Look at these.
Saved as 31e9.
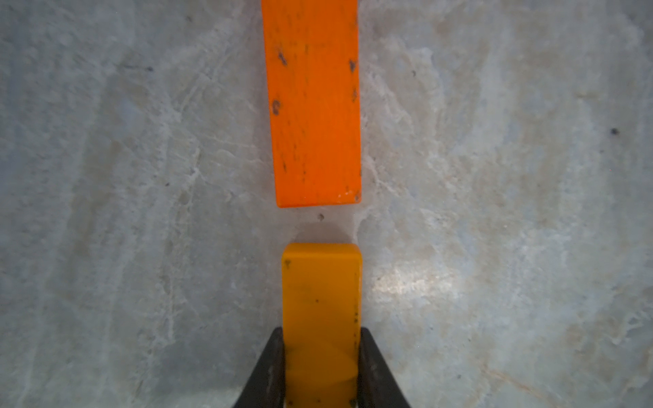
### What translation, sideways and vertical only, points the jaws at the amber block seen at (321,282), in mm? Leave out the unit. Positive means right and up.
[+0, +30]

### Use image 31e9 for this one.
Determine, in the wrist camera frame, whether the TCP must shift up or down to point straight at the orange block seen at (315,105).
up

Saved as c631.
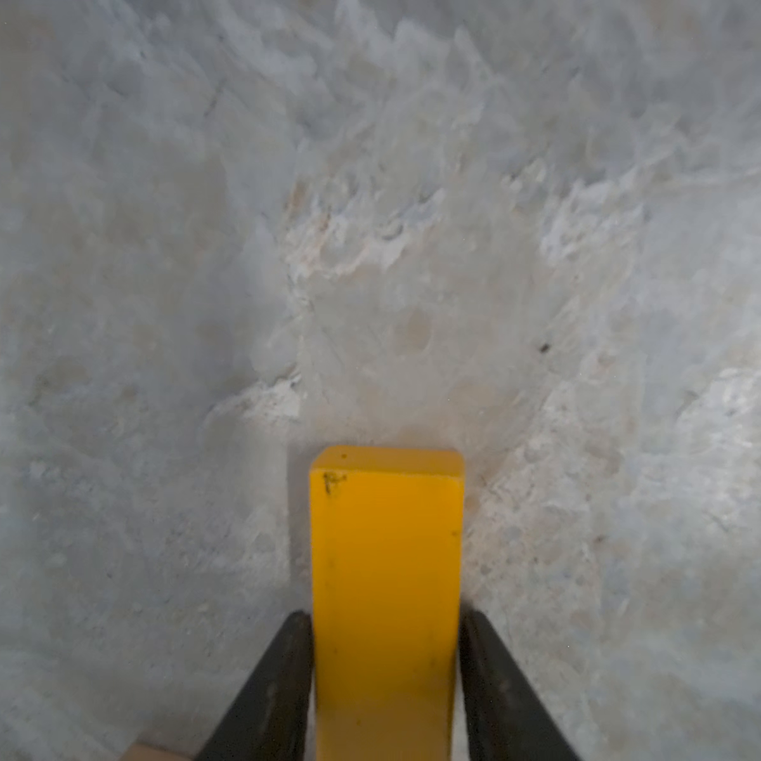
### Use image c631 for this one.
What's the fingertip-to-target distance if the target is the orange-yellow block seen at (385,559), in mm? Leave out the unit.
26

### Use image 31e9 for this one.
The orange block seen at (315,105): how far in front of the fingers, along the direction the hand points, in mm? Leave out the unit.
16

